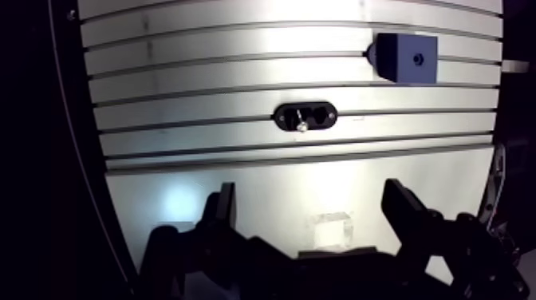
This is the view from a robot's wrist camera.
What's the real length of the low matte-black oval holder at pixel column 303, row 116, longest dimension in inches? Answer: 4.3
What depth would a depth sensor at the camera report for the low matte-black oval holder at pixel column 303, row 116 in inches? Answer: 18.9
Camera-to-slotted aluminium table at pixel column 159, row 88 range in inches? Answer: 18.7
